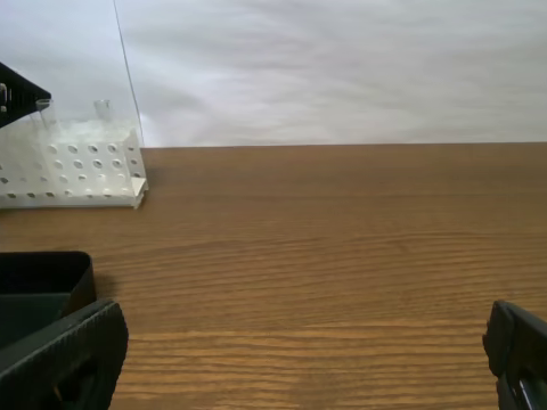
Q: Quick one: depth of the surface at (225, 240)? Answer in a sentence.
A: The camera sees the surface at (225, 240) at a depth of 417 mm.
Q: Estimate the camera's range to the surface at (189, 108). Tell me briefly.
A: The depth of the surface at (189, 108) is 608 mm.
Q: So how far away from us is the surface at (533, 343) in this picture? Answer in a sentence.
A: Relative to the camera, the surface at (533, 343) sits at a depth of 74 mm.
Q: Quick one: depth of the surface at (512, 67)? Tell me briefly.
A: The surface at (512, 67) is at a depth of 572 mm.
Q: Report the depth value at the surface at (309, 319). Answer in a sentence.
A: The camera's distance to the surface at (309, 319) comes out to 316 mm.
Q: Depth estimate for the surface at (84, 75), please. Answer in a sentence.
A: Looking through the camera, the surface at (84, 75) is about 582 mm away.
